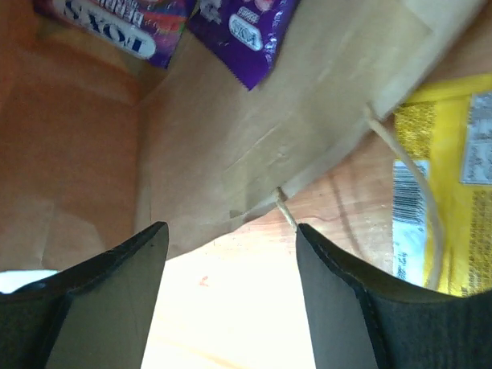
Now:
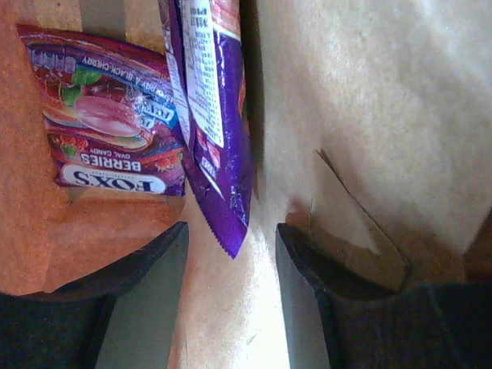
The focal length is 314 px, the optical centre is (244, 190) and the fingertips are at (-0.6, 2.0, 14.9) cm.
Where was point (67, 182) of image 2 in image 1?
[52, 8]
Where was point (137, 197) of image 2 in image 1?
[110, 59]
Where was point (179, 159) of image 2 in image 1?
[180, 28]
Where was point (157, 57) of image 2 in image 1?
out of view
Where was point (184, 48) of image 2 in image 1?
out of view
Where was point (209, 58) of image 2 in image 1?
out of view
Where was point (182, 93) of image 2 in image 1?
out of view
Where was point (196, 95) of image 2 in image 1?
out of view
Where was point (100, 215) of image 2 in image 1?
[72, 61]
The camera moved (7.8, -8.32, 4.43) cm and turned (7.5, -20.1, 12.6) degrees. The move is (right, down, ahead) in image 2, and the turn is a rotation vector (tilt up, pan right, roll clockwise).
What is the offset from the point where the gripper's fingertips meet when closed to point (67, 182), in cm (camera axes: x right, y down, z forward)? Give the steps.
In image 1: (52, 8)
Lens distortion: small
With the camera's turn undone = (52, 8) rotated by (-7.5, 20.1, -12.6) degrees = (163, 106)
Parallax in x = 163 - 67 = 96 px
Pixels from centre = 163 - 244 = -81 px
Depth = (focal length · move right - pixels from centre · move ahead) / parallax = (314 · 7.8 - (-81) · 4.43) / 96 = (2449.2 - (-358.83)) / 96 = 2808.03 / 96 = 29.3 cm
Right of the camera ≈ -16.8 cm
Down from the camera ≈ -0.8 cm
From the fingertips = (right, down, depth) - fingertips = (-16.8, -0.8, 29.3) - (-0.6, 2.0, 14.9) = (-16.2, -2.8, 14.4) cm
Between the fingers? no
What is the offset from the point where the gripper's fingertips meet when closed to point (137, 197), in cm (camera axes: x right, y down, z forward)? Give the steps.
In image 1: (110, 59)
Lens distortion: small
With the camera's turn undone = (110, 59) rotated by (-7.5, 20.1, -12.6) degrees = (212, 131)
Parallax in x = 212 - 137 = 75 px
Pixels from centre = 212 - 244 = -32 px
Depth = (focal length · move right - pixels from centre · move ahead) / parallax = (314 · 7.8 - (-32) · 4.43) / 75 = (2449.2 - (-141.76)) / 75 = 2590.96 / 75 = 34.5 cm
Right of the camera = (x - centre x) · depth / focal length = (137 - 244) · 34.5 / 314 = -11.8 cm
Down from the camera = (y - centre y) · depth / focal length = (197 - 190) · 34.5 / 314 = 0.8 cm
From the fingertips = (right, down, depth) - fingertips = (-11.8, 0.8, 34.5) - (-0.6, 2.0, 14.9) = (-11.2, -1.2, 19.6) cm
Between the fingers? no
